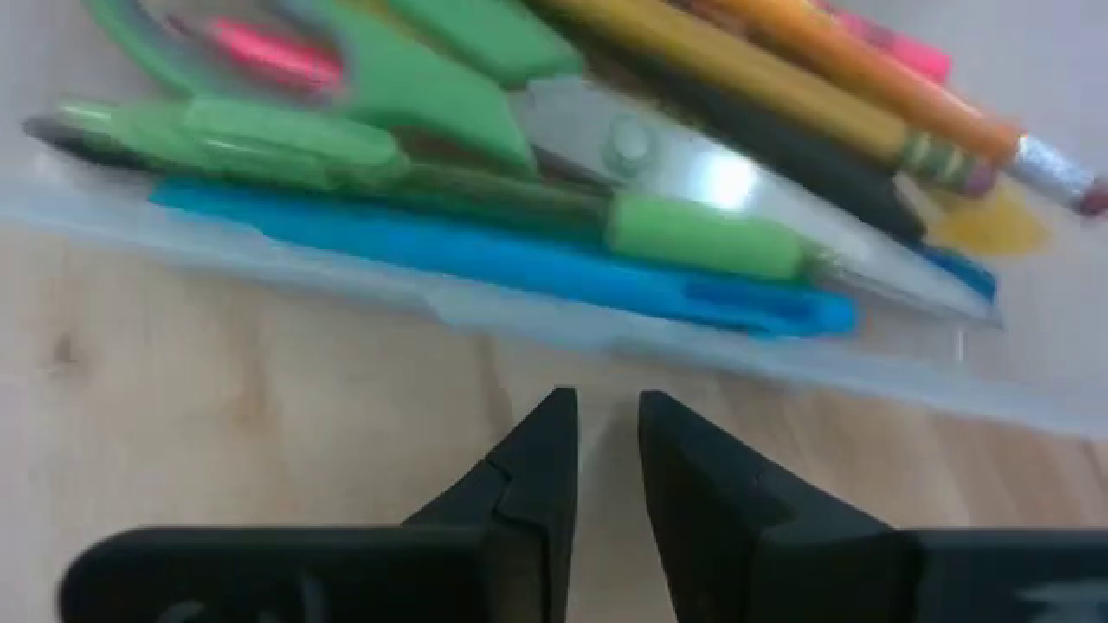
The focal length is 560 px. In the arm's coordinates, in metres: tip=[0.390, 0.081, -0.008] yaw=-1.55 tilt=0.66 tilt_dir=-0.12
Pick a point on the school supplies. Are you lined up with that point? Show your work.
School supplies: at (572, 191)
Going straight down, the gripper lands at: (605, 412)
Error right in the image: about -0.009 m
Error up in the image: about 0.035 m
Image right, in the arm's axes = (cos(yaw), sin(yaw)) = (cos(-1.55), sin(-1.55)) = (0.021, -1.000)
Image up, in the arm's axes = (-sin(yaw), cos(yaw)) = (1.000, 0.021)
Move = error right * image right + error up * image up = -0.009 * (0.021, -1.000) + 0.035 * (1.000, 0.021) = (0.035, 0.010) m
New position = tip + move = (0.390, 0.081) + (0.035, 0.010) = (0.425, 0.091) m
Distance to move = sqrt(0.035^2 + 0.010^2) = 0.036 m
Lined up (within 0.02 m)? 0.036 >= 0.02, so no
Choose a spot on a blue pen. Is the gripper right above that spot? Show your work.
Blue pen: at (518, 260)
Going straight down, the gripper lands at: (605, 412)
Error right in the image: about -0.019 m
Error up in the image: about 0.022 m
Image right, in the arm's axes = (cos(yaw), sin(yaw)) = (cos(-1.55), sin(-1.55)) = (0.021, -1.000)
Image up, in the arm's axes = (-sin(yaw), cos(yaw)) = (1.000, 0.021)
Move = error right * image right + error up * image up = -0.019 * (0.021, -1.000) + 0.022 * (1.000, 0.021) = (0.022, 0.019) m
New position = tip + move = (0.390, 0.081) + (0.022, 0.019) = (0.412, 0.100) m
Distance to move = sqrt(0.022^2 + 0.019^2) = 0.029 m
Lined up (within 0.02 m)? 0.029 >= 0.02, so no
